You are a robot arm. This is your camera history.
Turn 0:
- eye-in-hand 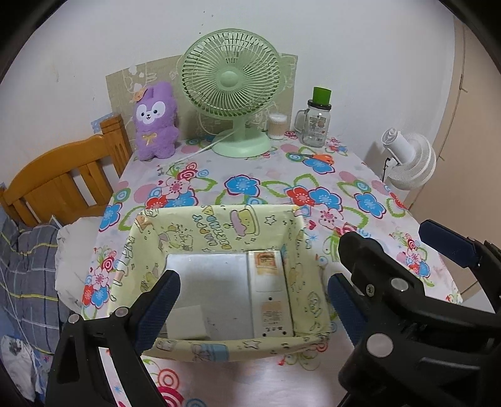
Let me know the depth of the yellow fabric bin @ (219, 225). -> 230 mm.
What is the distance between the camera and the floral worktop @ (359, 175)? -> 456 mm.
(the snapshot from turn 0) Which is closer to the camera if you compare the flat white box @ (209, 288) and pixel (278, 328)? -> Pixel (278, 328).
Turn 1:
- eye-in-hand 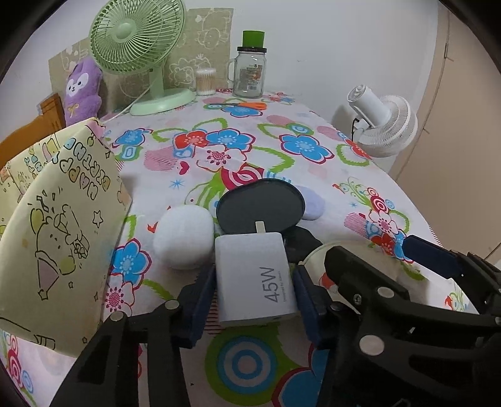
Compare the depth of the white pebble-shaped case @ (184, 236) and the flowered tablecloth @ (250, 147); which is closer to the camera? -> The white pebble-shaped case.
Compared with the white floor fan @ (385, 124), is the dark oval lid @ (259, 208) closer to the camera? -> Yes.
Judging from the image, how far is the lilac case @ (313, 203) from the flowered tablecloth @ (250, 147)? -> 123 mm.
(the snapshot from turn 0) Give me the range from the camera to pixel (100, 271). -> 246 mm.
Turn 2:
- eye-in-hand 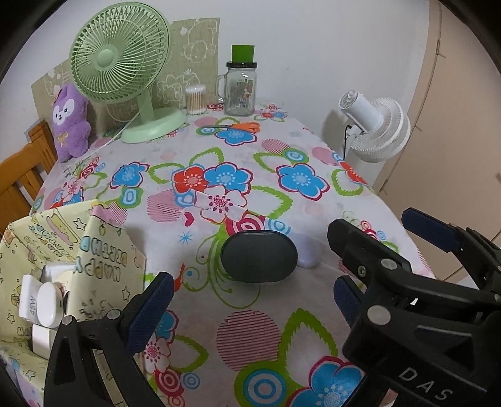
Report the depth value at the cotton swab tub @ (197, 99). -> 408 mm.
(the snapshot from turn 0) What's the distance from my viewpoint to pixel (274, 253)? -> 256 mm.
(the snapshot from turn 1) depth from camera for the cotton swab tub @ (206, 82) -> 403 mm.
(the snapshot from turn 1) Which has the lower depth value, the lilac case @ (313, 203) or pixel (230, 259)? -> Pixel (230, 259).
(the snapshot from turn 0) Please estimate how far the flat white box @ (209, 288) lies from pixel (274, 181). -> 267 mm.
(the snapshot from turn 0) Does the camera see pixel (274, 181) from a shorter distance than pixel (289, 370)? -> No.
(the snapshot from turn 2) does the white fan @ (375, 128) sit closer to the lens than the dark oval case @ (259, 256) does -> No.
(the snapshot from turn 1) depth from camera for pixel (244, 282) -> 103 mm.
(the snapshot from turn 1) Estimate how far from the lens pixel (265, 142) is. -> 259 mm.
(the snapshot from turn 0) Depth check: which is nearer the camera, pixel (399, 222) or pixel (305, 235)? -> Pixel (305, 235).
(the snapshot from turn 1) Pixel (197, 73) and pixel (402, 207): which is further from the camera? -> Pixel (197, 73).
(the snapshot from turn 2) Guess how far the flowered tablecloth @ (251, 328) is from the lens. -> 153 mm.
